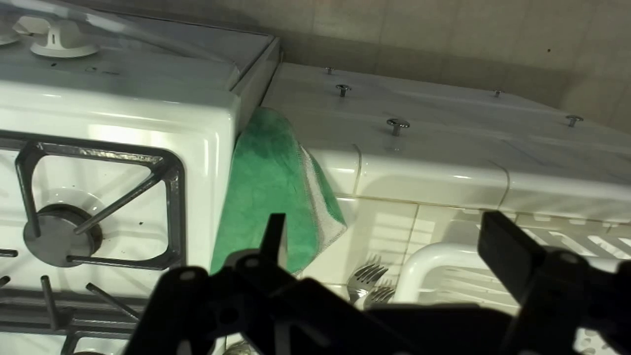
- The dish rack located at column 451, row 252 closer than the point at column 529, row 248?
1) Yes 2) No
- 2) No
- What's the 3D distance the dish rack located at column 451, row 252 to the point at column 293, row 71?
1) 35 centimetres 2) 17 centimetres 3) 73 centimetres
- 3) 73 centimetres
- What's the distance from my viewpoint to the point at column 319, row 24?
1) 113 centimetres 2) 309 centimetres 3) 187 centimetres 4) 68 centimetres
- 1) 113 centimetres
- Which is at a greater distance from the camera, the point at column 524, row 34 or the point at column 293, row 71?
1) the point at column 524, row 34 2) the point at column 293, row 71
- 1) the point at column 524, row 34
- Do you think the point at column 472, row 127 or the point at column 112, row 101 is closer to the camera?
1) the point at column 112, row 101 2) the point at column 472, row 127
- 1) the point at column 112, row 101
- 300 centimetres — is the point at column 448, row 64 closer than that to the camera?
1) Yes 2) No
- 1) Yes
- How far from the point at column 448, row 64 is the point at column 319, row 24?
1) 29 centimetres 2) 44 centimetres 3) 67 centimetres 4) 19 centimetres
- 2) 44 centimetres
